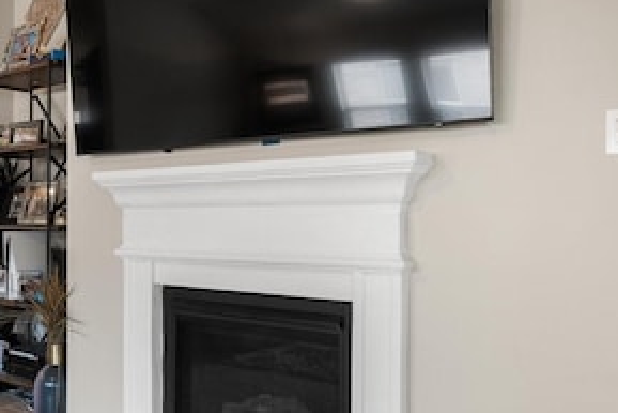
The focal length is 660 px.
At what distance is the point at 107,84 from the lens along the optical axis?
8.23 ft

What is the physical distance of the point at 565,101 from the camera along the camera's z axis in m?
1.72

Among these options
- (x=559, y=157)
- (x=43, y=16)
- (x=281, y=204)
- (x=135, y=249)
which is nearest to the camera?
(x=559, y=157)

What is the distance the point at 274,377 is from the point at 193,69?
3.62 ft

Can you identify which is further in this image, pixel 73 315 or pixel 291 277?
pixel 73 315

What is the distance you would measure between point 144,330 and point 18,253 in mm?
1560

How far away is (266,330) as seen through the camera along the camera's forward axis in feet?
7.32

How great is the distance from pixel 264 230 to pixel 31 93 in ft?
7.62

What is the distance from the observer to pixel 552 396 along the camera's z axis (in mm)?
1724

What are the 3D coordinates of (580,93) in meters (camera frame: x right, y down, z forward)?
(0.68, -0.29, 1.70)

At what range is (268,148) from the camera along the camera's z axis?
2219mm

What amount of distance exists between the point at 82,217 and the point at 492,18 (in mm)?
1836

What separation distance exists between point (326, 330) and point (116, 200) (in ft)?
3.22

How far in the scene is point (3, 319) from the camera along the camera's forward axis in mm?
3780

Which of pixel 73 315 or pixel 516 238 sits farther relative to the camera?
pixel 73 315

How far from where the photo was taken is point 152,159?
252 cm

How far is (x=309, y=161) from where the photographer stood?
1.95m

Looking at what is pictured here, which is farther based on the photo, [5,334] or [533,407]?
[5,334]

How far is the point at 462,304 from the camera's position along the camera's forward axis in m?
1.85

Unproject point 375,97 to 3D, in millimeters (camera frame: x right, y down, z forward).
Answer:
(189, -316, 1919)

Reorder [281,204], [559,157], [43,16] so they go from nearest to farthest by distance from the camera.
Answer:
[559,157]
[281,204]
[43,16]

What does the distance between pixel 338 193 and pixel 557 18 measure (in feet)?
2.45

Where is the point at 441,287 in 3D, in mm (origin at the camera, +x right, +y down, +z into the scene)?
(373, 231, 1883)
